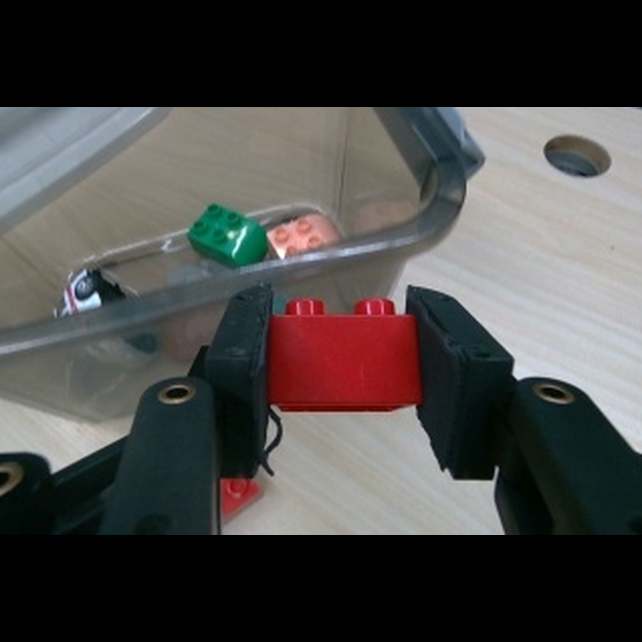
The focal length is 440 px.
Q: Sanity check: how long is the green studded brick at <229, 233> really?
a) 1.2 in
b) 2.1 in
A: b) 2.1 in
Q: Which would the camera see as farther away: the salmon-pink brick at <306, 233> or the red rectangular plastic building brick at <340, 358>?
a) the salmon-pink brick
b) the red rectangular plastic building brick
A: a) the salmon-pink brick
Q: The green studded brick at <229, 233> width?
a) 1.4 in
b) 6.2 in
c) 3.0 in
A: a) 1.4 in
